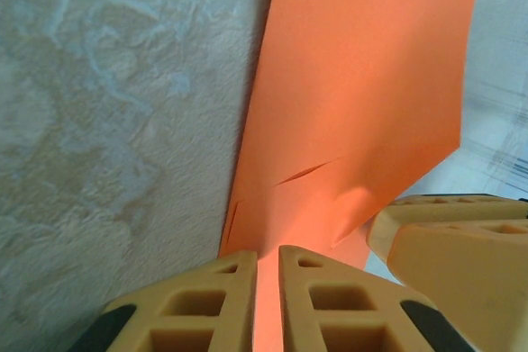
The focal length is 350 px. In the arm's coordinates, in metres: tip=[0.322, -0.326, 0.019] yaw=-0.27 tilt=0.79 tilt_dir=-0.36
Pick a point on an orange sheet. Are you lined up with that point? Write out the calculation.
Orange sheet: pixel (353, 113)
Spot straight below the gripper: (259, 257)
Offset right in the picture ≈ 0.036 m
Offset up in the picture ≈ 0.033 m
Picture right, in the arm's axes = (cos(yaw), sin(yaw)) = (cos(-0.27), sin(-0.27)) = (0.964, -0.267)
Picture up, in the arm's axes = (-sin(yaw), cos(yaw)) = (0.267, 0.964)
Move = offset right · picture right + offset up · picture up = 0.036 · (0.964, -0.267) + 0.033 · (0.267, 0.964) = (0.044, 0.022) m
New position = tip + move = (0.322, -0.326) + (0.044, 0.022) = (0.366, -0.304) m
Distance to move = √(0.044² + 0.022²) = 0.049 m
Lined up (within 0.02 m)? 0.049 ≥ 0.02, so no
